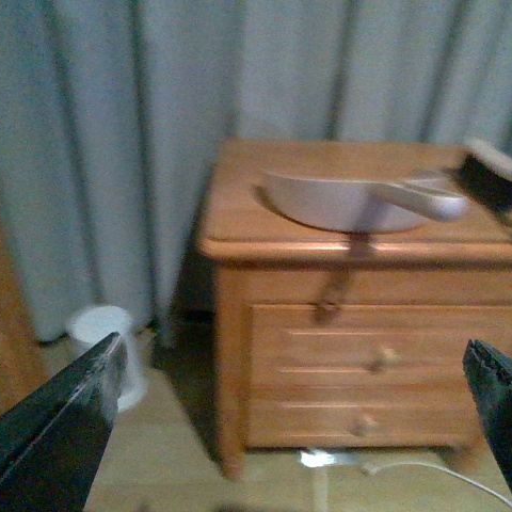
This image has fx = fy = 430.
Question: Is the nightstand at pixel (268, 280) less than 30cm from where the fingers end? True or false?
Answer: false

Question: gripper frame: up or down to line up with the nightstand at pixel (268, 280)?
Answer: down

